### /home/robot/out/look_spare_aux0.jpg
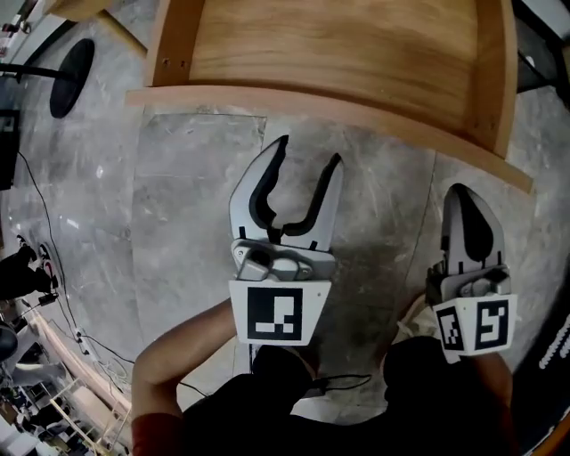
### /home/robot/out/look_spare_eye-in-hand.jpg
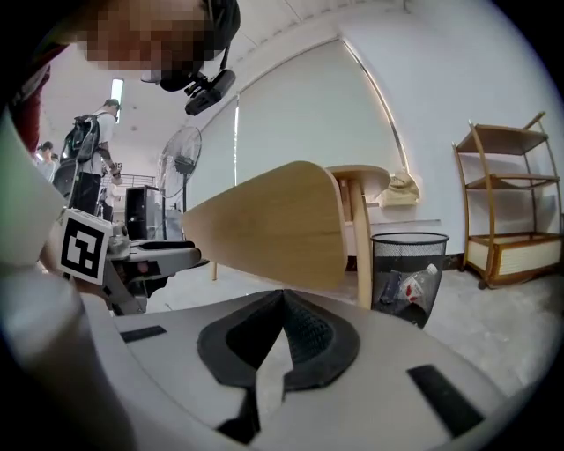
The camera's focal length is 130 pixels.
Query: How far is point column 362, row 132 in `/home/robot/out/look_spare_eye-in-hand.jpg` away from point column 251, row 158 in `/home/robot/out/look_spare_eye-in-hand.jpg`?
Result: 1.211 m
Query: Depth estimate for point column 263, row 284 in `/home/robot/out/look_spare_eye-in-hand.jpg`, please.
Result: 0.725 m
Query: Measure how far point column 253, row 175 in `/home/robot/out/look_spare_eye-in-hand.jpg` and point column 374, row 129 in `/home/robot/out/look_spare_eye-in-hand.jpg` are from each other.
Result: 1.290 m
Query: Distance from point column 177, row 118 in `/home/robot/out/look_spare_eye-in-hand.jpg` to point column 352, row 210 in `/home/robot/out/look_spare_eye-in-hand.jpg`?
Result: 3.969 m
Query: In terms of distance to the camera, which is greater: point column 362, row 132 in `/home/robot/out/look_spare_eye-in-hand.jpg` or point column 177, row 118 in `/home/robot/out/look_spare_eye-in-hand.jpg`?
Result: Point column 177, row 118 in `/home/robot/out/look_spare_eye-in-hand.jpg`
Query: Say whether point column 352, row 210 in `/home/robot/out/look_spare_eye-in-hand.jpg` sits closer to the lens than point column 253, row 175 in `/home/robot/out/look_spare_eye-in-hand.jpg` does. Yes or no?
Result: Yes
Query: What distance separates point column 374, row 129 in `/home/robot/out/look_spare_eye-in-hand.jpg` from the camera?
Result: 0.790 m
